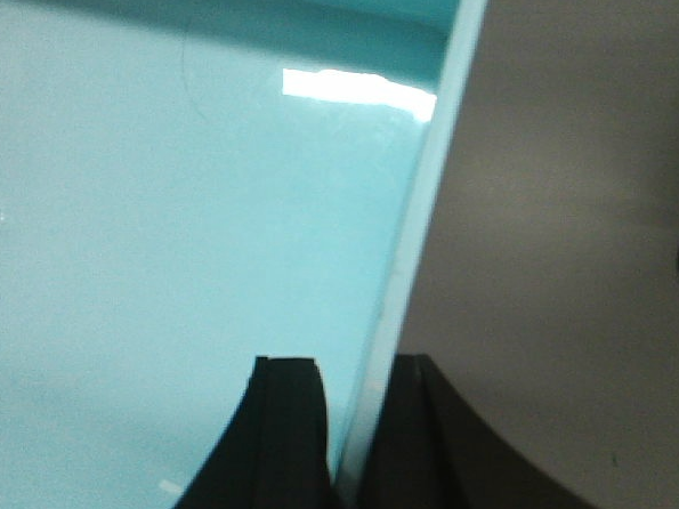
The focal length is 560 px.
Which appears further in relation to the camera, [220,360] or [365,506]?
[220,360]

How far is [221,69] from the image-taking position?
0.207 meters

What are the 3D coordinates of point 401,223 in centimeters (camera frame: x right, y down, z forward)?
(2.1, -1.1, 19.4)

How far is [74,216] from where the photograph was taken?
0.212 meters

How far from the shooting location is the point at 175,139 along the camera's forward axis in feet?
0.683

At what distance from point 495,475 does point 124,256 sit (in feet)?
0.553

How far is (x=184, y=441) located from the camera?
0.648 ft

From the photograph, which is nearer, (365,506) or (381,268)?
(365,506)

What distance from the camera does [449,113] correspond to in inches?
4.96

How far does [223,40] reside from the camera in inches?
8.23

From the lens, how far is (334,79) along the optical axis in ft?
0.665

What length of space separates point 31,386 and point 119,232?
65 mm

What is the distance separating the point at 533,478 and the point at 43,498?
195 mm

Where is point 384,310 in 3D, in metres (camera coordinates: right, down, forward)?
(0.009, 0.012, 0.119)

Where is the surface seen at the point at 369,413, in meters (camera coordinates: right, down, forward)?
(0.005, 0.027, 0.096)

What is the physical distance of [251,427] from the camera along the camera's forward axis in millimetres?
90

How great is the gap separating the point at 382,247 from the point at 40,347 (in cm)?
13.1

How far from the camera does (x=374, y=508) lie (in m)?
0.077

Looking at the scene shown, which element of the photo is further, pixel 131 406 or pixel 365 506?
pixel 131 406

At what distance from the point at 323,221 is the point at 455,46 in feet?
0.282

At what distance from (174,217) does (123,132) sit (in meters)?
0.038
